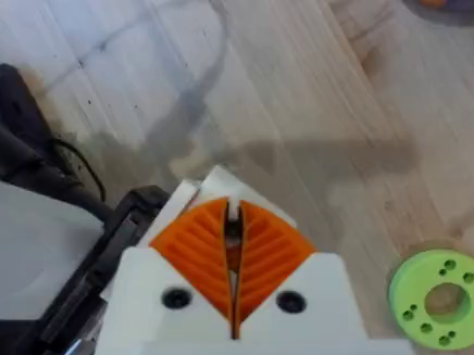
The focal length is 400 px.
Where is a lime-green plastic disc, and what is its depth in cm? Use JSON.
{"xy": [448, 331], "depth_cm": 35.0}
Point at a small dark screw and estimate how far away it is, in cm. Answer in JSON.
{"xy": [290, 302], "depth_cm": 11.9}
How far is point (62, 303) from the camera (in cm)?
18.9
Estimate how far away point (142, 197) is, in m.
0.190
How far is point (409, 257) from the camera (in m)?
0.365
